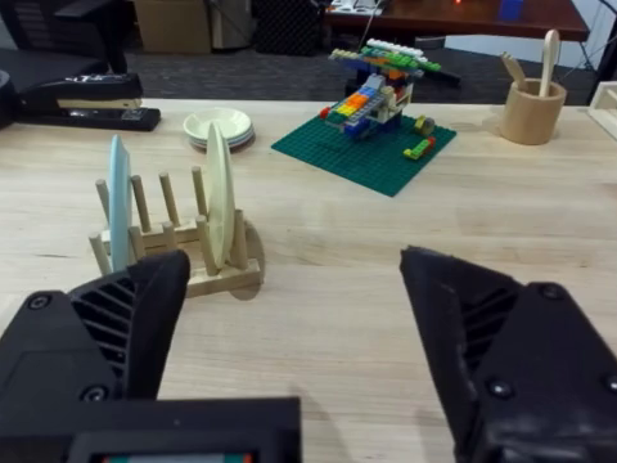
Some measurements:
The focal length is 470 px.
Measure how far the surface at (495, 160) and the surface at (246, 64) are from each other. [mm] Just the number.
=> 2673
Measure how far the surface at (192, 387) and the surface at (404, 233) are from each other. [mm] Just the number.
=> 230
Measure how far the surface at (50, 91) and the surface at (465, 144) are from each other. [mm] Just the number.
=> 505
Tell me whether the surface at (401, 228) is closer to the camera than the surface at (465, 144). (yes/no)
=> Yes.
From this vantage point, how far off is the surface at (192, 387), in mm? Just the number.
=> 316
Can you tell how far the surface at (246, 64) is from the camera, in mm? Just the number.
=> 2946
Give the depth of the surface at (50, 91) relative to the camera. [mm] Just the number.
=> 564
